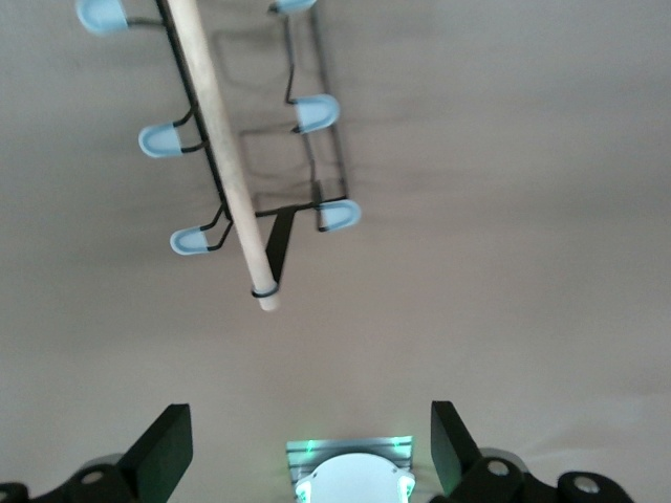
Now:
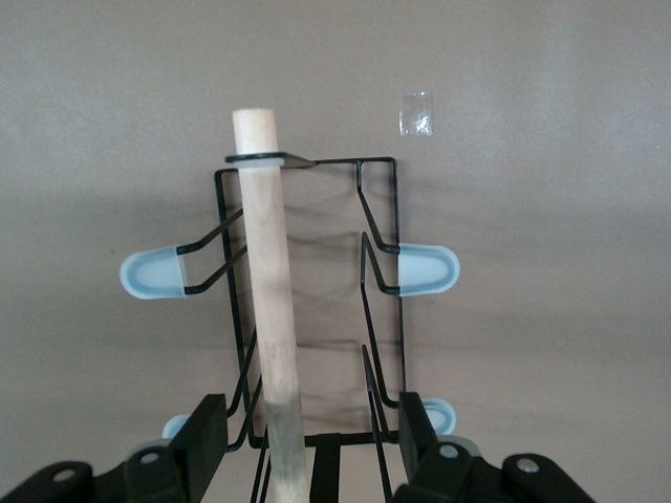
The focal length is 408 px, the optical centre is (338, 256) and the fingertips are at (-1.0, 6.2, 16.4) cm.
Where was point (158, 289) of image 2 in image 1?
[107, 23]
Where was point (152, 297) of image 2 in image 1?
[103, 31]
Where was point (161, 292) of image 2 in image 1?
[110, 26]
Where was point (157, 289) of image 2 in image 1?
[107, 23]
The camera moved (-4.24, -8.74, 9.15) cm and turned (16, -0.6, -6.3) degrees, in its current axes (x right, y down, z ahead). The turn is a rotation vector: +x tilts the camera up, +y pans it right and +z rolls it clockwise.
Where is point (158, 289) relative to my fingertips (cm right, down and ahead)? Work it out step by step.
Match in image 1: (107, 23)
Lens distortion: small
With the camera's turn undone = (107, 23) rotated by (-16, 0.6, 6.3) degrees = (156, 137)
Parallax in y = 137 - 289 = -152 px
Pixels from centre = 137 - 256 = -119 px
Depth = (focal length × move down - pixels from centre × move ahead) / parallax = (408 × (-8.74) - (-119) × 9.15) / (-152) = (-3565.92 - (-1088.85)) / (-152) = -2477.07 / (-152) = 16.3 cm
Right of the camera = (x - centre x) × depth / focal length = (158 - 338) × 16.3 / 408 = -7.2 cm
Down from the camera = (y - centre y) × depth / focal length = (289 - 256) × 16.3 / 408 = 1.3 cm
From the fingertips = (right, down, depth) - fingertips = (-7.2, 1.3, 16.3) - (-1.0, 6.2, 16.4) = (-6.2, -4.9, -0.1) cm
Would the fingertips close on that exact spot? no
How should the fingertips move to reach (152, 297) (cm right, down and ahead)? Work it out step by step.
Match in image 1: (103, 31)
Lens distortion: small
With the camera's turn undone = (103, 31) rotated by (-16, 0.6, 6.3) degrees = (151, 143)
Parallax in y = 143 - 297 = -154 px
Pixels from centre = 143 - 256 = -113 px
Depth = (focal length × move down - pixels from centre × move ahead) / parallax = (408 × (-8.74) - (-113) × 9.15) / (-154) = (-3565.92 - (-1033.95)) / (-154) = -2531.97 / (-154) = 16.4 cm
Right of the camera = (x - centre x) × depth / focal length = (152 - 338) × 16.4 / 408 = -7.5 cm
Down from the camera = (y - centre y) × depth / focal length = (297 - 256) × 16.4 / 408 = 1.6 cm
From the fingertips = (right, down, depth) - fingertips = (-7.5, 1.6, 16.4) - (-1.0, 6.2, 16.4) = (-6.5, -4.6, 0.0) cm
Would the fingertips close on that exact spot? no
